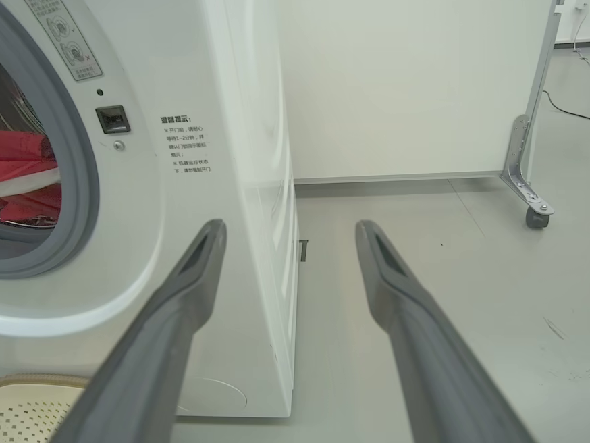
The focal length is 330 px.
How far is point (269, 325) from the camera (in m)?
0.34
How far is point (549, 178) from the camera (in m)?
0.93
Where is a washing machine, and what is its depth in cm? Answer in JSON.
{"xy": [105, 53], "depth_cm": 21.8}
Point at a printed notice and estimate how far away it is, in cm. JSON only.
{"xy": [186, 138], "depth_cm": 23.1}
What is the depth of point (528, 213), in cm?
76.2
